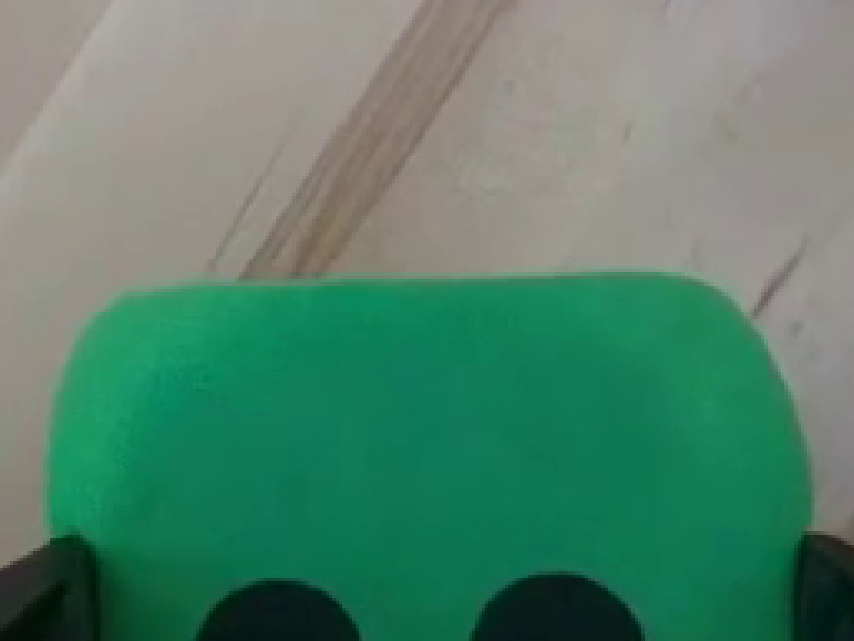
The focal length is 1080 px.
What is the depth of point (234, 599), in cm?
10.3
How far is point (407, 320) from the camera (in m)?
0.10
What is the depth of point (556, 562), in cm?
10.2
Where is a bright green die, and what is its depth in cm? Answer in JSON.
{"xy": [397, 446], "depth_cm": 10.3}
